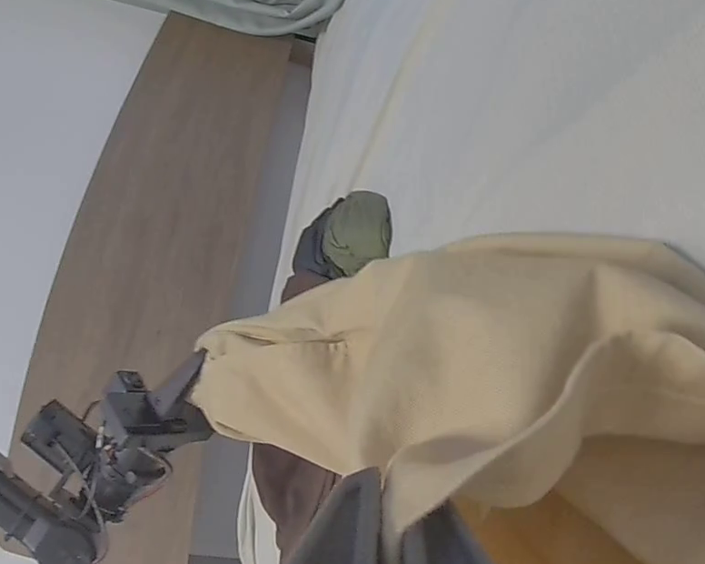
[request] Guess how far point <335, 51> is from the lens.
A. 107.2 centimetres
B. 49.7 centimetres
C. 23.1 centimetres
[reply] A.
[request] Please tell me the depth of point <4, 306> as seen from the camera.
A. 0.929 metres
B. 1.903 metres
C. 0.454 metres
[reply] A.
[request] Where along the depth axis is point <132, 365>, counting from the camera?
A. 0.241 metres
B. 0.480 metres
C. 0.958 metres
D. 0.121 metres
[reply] C.
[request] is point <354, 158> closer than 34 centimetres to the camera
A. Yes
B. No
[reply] B.
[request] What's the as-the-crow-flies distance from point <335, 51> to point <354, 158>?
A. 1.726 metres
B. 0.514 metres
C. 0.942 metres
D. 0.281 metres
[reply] B.
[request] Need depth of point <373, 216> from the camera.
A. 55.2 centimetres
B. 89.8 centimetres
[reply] A.
